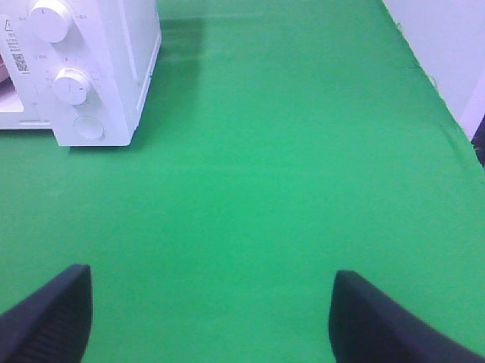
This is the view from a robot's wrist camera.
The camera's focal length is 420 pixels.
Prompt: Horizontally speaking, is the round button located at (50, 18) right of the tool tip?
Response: No

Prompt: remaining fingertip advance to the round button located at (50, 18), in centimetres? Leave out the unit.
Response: 33.8

